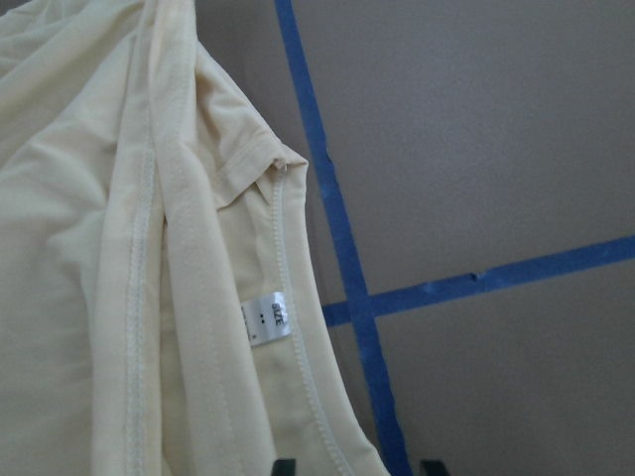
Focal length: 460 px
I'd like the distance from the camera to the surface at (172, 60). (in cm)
Around 24 centimetres.
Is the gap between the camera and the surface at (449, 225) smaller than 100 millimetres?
No.
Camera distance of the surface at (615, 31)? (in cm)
Around 24 centimetres.
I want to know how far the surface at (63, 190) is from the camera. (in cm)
Around 23 centimetres.
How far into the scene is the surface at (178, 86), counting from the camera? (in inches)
Around 9 inches.
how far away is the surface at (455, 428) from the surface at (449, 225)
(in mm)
Around 88 millimetres.
